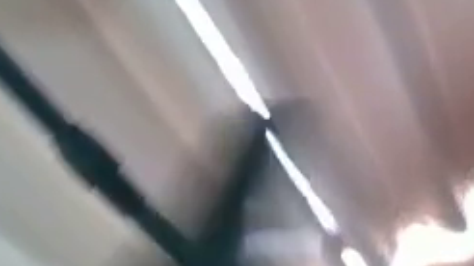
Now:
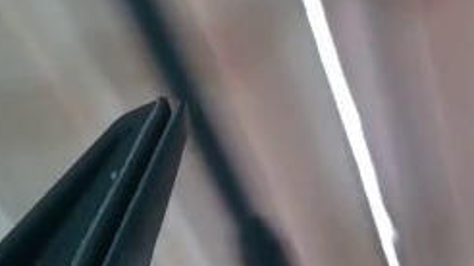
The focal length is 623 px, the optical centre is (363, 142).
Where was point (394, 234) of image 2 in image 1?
[282, 139]
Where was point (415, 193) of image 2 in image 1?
[297, 102]
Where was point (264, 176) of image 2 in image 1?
[153, 105]
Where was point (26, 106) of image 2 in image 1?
out of view
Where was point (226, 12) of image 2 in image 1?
out of view
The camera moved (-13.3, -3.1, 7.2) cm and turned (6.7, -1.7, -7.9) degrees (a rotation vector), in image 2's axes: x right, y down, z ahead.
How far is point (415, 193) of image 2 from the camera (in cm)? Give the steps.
In image 1: (297, 102)
Lens distortion: small
Corrected for the turn = (297, 102) rotated by (-6.7, 1.7, 7.9) degrees = (317, 167)
Shift in x = 317 − 415 = -98 px
Pixels from centre = 317 − 363 = -46 px
Depth = (focal length × move right − pixels from centre × move ahead) / shift = (623 × (-13.3) − (-46) × 7.2) / (-98) = (-8285.9 − (-331.2)) / (-98) = -7954.7 / (-98) = 81.2 cm
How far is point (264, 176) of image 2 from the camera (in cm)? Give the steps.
In image 1: (153, 105)
Lens distortion: small
Corrected for the turn = (153, 105) rotated by (-6.7, 1.7, 7.9) degrees = (176, 151)
Shift in x = 176 − 264 = -88 px
Pixels from centre = 176 − 363 = -187 px
Depth = (focal length × move right − pixels from centre × move ahead) / shift = (623 × (-13.3) − (-187) × 7.2) / (-88) = (-8285.9 − (-1346.4)) / (-88) = -6939.5 / (-88) = 78.9 cm
